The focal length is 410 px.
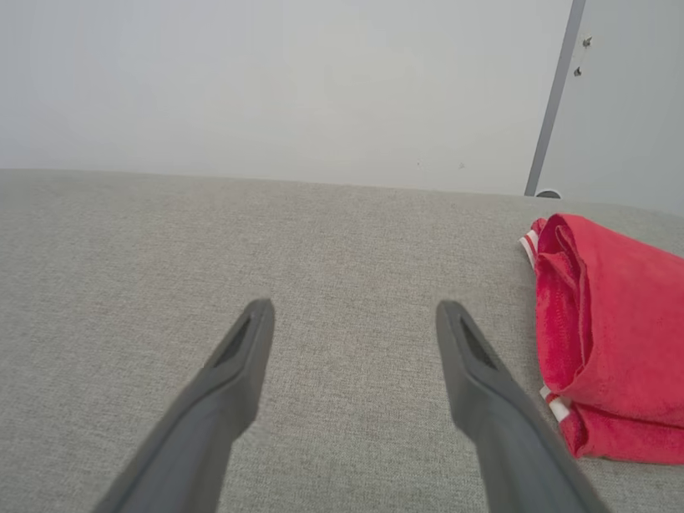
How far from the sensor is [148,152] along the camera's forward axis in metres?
0.68

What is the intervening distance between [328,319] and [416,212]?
16.3 cm

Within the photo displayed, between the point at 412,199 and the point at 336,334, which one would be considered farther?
the point at 412,199

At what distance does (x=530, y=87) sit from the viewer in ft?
1.78

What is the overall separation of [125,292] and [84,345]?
0.04m

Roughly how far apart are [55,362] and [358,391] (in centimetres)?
17.9

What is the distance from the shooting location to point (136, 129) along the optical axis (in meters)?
0.66

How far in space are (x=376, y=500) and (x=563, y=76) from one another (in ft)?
2.02

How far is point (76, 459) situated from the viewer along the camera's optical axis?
8.03 inches

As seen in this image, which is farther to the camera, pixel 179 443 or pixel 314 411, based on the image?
pixel 314 411

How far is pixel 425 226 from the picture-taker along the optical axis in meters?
0.36

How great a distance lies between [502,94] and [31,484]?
0.61 meters

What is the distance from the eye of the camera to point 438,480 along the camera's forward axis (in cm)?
19.4

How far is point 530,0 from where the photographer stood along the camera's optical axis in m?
0.48

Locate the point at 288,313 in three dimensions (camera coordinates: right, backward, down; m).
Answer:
(-0.035, -0.273, 0.037)

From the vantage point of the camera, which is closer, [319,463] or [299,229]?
[319,463]

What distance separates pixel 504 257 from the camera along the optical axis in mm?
327

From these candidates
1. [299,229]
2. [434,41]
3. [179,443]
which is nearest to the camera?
[179,443]

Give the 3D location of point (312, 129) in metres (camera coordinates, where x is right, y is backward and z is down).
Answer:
(-0.044, -0.620, -0.191)

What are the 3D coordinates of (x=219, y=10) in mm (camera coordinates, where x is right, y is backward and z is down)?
(-164, -539, -329)

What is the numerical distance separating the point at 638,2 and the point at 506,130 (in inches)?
9.29

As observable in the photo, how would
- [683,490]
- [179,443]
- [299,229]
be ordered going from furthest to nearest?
1. [299,229]
2. [683,490]
3. [179,443]

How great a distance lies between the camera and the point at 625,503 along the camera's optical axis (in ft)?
0.60
